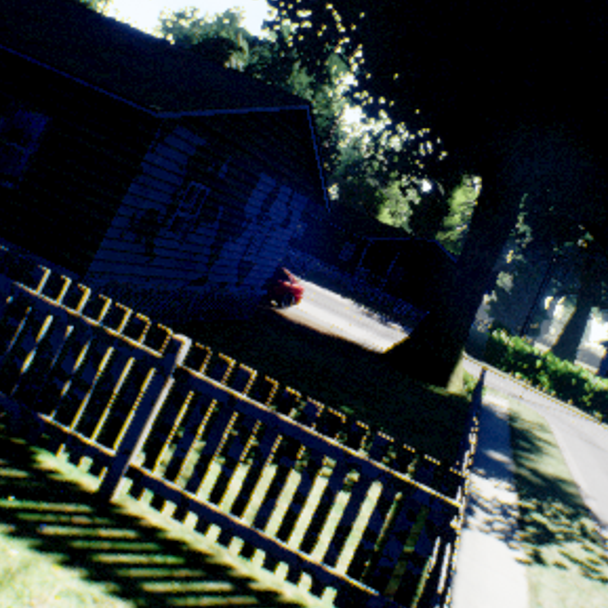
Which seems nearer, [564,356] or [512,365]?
[512,365]

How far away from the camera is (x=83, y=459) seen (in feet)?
28.8

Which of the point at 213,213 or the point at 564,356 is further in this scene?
the point at 564,356

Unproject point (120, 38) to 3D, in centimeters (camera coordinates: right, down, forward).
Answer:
(-445, -665, 1706)

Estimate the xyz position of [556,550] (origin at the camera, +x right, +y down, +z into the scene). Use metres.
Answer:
(4.77, 4.54, 12.69)

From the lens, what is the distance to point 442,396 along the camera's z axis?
24.7 meters

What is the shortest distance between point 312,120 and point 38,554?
13940mm

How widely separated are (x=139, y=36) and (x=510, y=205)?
1548 cm

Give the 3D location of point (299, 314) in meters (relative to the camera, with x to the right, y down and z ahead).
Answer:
(0.01, 0.31, 29.86)

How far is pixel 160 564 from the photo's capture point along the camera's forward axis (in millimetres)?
7700

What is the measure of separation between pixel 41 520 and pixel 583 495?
14742 mm

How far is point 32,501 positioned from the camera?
26.1ft

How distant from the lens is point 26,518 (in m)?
7.62

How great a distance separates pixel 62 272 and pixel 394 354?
15760 mm

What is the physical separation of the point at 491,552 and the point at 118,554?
6.31 metres

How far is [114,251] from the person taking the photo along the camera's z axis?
14281 mm

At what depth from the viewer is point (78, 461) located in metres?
8.79

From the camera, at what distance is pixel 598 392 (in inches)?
1624

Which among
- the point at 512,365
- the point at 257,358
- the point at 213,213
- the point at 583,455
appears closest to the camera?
the point at 213,213

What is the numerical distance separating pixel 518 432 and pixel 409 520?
17.0 m

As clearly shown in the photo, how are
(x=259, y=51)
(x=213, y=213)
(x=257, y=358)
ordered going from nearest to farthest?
1. (x=213, y=213)
2. (x=257, y=358)
3. (x=259, y=51)

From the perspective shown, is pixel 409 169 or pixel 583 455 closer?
pixel 409 169

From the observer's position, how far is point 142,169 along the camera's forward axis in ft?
44.8
